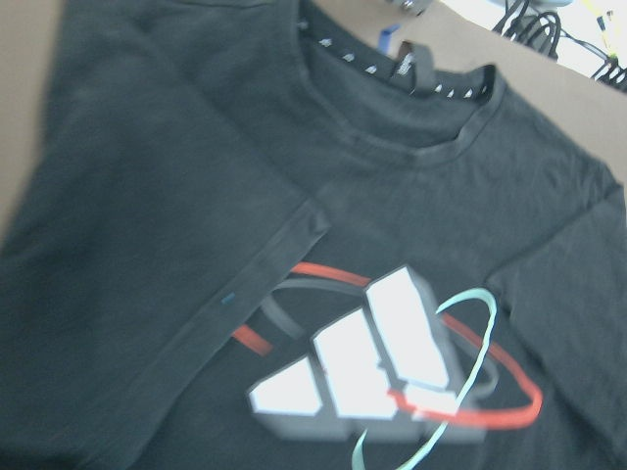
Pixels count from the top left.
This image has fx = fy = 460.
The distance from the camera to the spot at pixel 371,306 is 30 centimeters.
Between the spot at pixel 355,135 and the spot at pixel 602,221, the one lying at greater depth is the spot at pixel 602,221.
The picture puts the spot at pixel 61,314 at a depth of 23 centimeters.
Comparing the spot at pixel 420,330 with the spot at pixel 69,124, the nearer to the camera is the spot at pixel 69,124.
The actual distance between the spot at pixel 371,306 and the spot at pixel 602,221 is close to 27 centimeters.
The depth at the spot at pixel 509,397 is 33 centimeters.
